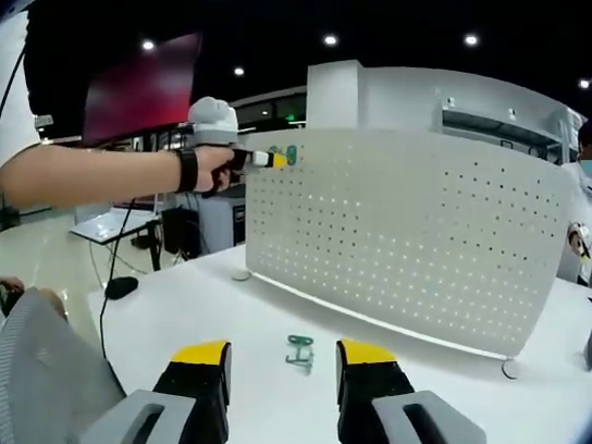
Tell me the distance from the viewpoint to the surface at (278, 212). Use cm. 52.4 cm
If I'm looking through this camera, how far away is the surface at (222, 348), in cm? 8.8 cm
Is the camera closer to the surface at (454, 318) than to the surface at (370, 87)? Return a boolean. true
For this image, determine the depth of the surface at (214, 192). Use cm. 34.5 cm
